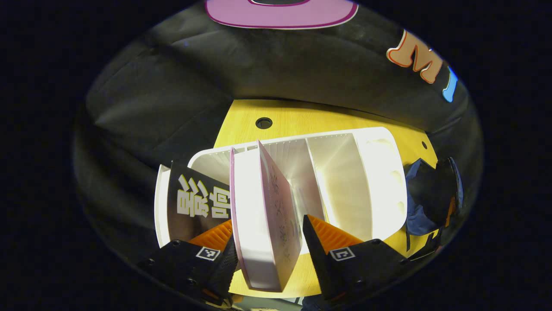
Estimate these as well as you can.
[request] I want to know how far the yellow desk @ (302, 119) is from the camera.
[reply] 48.7 cm
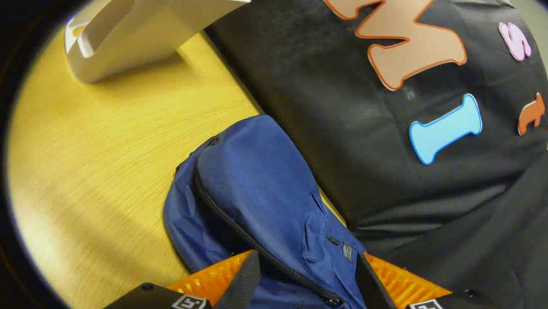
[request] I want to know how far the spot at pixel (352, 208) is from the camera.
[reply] 63.5 cm
